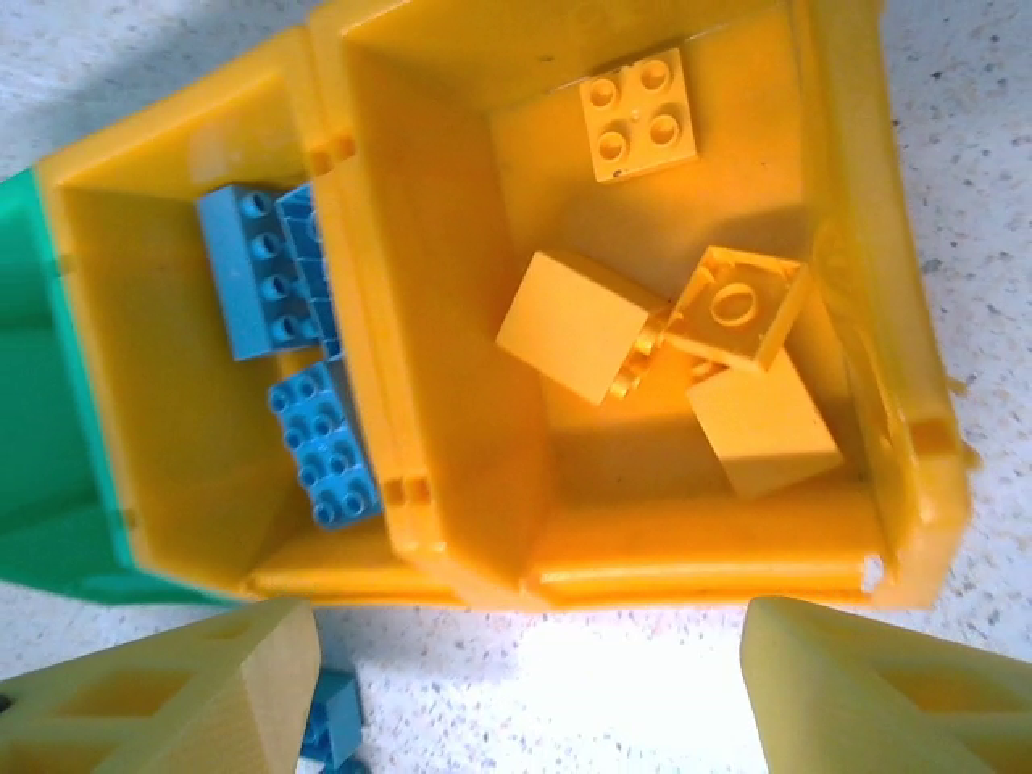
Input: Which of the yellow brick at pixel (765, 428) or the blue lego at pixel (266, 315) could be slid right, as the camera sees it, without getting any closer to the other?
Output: The yellow brick.
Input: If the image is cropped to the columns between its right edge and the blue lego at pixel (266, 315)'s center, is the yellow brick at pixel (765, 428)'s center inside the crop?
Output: Yes.
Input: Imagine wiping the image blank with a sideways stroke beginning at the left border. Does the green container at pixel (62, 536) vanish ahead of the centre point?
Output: Yes.
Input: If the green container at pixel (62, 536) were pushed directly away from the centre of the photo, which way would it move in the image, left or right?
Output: Left.
